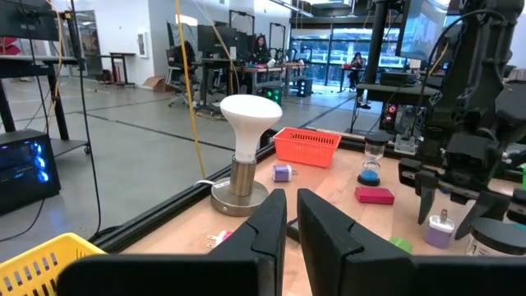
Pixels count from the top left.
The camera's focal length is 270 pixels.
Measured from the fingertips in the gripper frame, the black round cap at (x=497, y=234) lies two hundred millimetres right, ninety-seven millimetres down and one hundred three millimetres forward.
